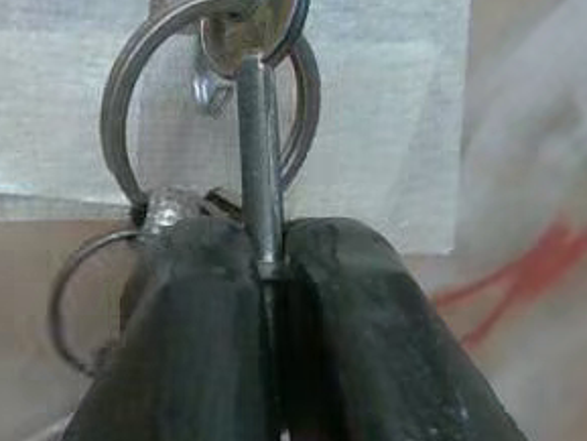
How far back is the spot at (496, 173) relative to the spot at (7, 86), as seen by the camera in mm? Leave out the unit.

38

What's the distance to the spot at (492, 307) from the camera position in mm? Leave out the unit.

181

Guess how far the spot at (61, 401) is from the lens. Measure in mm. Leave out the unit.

156

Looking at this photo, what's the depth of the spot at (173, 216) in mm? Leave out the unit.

137

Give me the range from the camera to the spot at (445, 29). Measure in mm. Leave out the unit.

150

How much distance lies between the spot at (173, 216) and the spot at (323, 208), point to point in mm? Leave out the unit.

32

